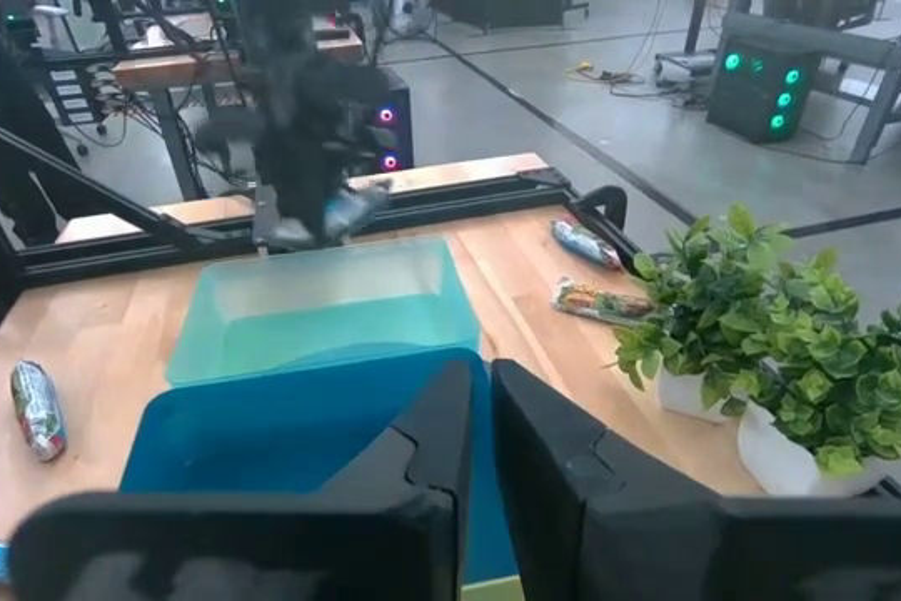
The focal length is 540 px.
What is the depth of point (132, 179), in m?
2.786
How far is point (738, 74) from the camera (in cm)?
320.0
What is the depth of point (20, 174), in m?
0.623
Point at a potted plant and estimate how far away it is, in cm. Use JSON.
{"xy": [704, 281], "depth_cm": 39.2}
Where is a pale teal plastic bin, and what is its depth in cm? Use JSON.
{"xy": [359, 301], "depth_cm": 60.5}
